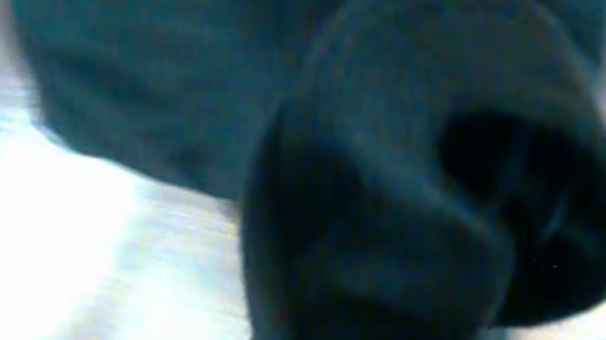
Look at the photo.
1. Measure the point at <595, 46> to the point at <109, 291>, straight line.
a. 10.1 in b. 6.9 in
a.
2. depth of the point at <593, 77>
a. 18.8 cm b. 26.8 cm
a.
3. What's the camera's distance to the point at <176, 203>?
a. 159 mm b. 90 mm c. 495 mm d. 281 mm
d.
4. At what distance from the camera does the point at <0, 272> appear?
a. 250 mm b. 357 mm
b.
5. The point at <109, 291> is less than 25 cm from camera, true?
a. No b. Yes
a.
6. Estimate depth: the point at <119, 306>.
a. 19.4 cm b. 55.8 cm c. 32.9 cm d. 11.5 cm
c.
